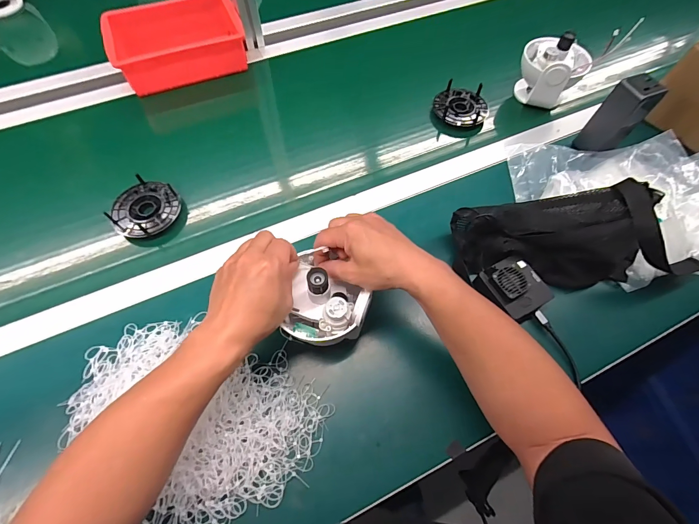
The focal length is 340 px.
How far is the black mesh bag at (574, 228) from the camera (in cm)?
47.8
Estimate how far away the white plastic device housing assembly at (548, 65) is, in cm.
63.0
